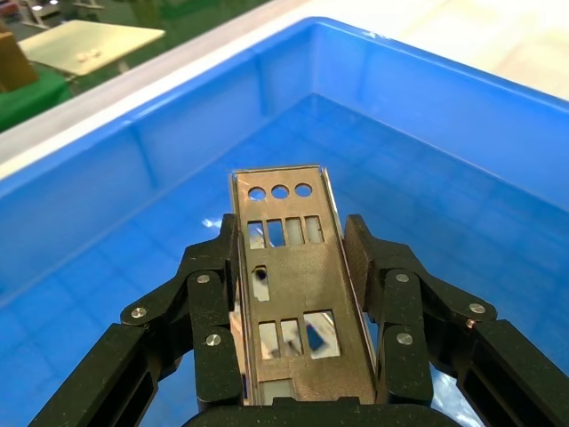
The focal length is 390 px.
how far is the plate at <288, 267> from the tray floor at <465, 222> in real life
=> Around 6.9 inches.
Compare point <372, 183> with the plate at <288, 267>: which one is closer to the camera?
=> The plate at <288, 267>, it seems.
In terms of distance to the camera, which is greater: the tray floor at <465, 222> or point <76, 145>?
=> The tray floor at <465, 222> is the more distant one.
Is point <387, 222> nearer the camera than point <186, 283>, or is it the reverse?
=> Pretty sure it's point <186, 283>.
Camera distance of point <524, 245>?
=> Maybe 10.5 inches.
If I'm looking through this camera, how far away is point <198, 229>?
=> It's about 11.0 inches away.
